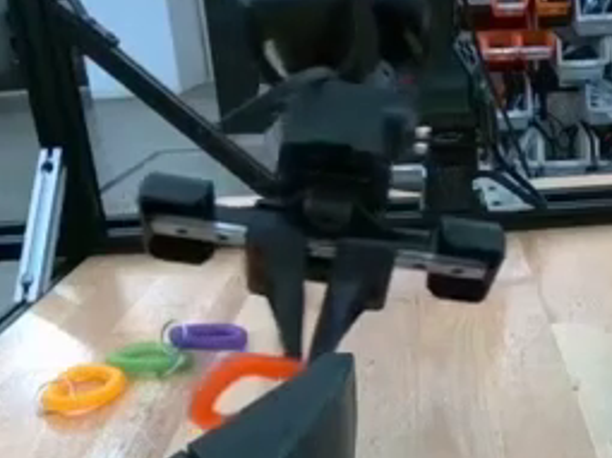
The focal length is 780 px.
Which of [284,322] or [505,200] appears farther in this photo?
[505,200]

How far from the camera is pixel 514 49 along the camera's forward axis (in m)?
2.249

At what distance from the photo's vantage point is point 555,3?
2.177 meters

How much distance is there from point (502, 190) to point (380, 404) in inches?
14.69

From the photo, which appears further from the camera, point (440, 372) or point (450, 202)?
point (450, 202)

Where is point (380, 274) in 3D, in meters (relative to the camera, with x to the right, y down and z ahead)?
(0.037, 0.022, 0.377)

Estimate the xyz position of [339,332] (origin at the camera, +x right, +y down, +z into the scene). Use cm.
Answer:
(1.7, 4.9, 36.9)

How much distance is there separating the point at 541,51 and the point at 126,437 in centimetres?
204.2

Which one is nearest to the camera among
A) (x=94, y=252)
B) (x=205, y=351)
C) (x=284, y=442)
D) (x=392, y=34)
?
(x=284, y=442)

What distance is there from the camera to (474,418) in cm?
43.2

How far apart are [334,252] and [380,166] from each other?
0.161ft

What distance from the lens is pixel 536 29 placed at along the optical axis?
7.341 ft

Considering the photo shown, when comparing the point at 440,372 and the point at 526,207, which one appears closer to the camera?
the point at 440,372

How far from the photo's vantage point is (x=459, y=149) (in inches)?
28.49

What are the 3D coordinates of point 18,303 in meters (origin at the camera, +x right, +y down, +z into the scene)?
(-0.240, 0.064, 0.703)

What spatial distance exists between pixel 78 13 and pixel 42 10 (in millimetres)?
30

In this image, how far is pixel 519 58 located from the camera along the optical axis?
2.264 m

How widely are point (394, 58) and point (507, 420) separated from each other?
21.8 centimetres

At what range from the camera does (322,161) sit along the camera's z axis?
369 mm

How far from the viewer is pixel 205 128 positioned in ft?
2.474

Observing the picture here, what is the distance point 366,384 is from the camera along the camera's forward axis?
489mm

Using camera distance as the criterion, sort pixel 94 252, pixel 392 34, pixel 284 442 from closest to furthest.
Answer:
pixel 284 442 → pixel 392 34 → pixel 94 252

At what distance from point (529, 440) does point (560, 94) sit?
2.089m
